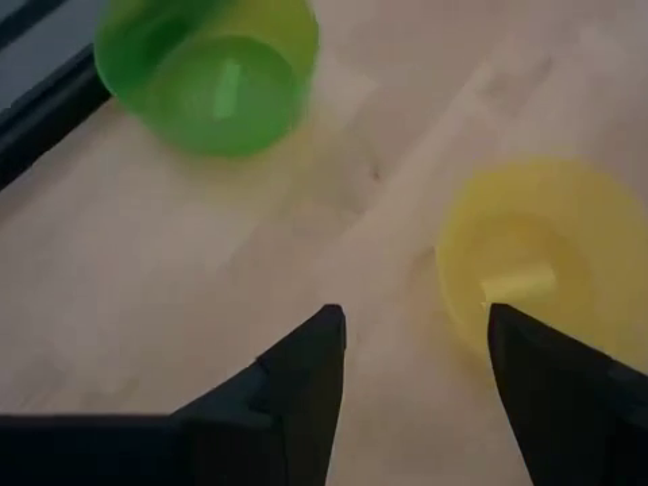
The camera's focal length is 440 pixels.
Operator: What is the fingertip distance to the yellow bowl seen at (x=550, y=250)? Reply in plain English.
Robot: Looks like 179 millimetres.
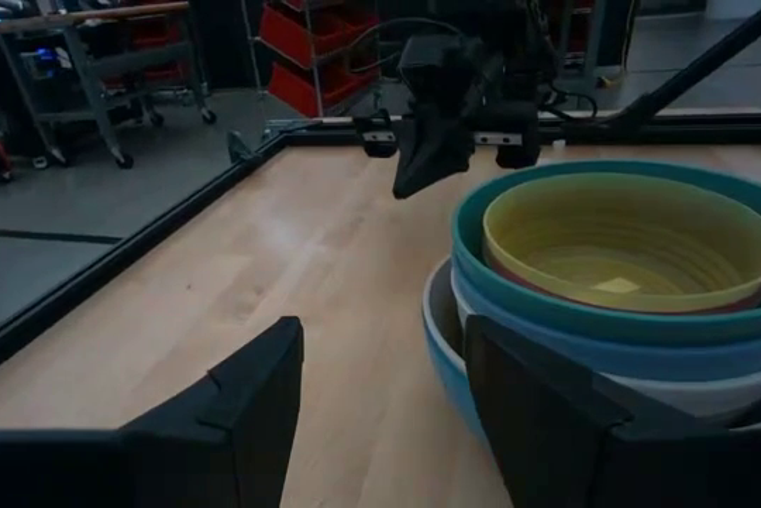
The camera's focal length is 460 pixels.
Operator: What is the fingertip distance to the blue bowl seen at (x=440, y=311)? Reply in plain English.
Robot: Looks like 142 millimetres.
